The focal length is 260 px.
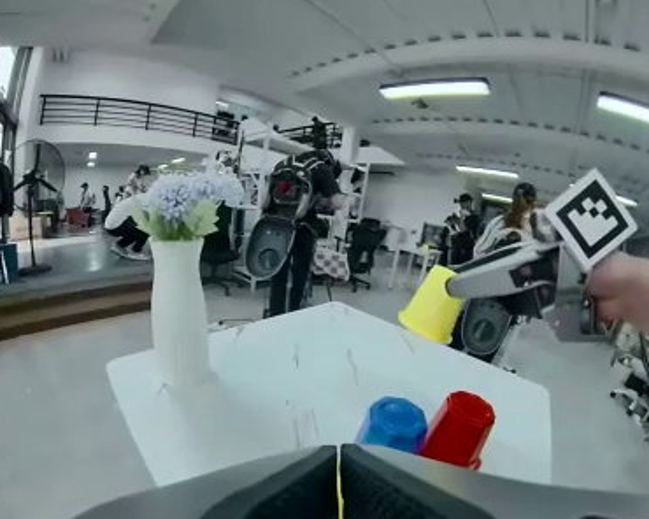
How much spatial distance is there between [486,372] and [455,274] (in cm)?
44.0

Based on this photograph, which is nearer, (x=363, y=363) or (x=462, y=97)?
(x=363, y=363)

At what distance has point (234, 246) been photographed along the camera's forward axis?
3.280 m

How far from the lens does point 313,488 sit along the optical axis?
7.3cm

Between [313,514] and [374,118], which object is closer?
[313,514]

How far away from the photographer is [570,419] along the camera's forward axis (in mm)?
1278

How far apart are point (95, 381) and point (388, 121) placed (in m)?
5.177

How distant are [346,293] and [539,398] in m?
3.221

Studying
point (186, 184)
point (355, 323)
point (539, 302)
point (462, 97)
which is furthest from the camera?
point (462, 97)

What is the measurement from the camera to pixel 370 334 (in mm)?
682

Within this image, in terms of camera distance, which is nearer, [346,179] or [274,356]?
[274,356]

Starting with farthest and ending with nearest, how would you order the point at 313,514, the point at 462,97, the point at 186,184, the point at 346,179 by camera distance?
1. the point at 346,179
2. the point at 462,97
3. the point at 186,184
4. the point at 313,514

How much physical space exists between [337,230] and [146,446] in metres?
4.144

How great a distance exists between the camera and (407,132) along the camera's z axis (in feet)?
14.438

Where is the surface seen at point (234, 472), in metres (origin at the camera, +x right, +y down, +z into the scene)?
(-0.033, 0.071, 0.070)

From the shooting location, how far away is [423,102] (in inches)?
115.63

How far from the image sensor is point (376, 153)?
528.3cm

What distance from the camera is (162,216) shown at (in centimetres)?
31.3

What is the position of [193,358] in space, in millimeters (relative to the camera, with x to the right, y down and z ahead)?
(-214, 152, 385)

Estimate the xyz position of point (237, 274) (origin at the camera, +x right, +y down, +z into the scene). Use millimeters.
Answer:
(-1114, 169, 3355)

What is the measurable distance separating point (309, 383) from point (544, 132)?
453.4 centimetres

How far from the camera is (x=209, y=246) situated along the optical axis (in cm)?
307.3

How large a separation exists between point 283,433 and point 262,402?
0.242ft
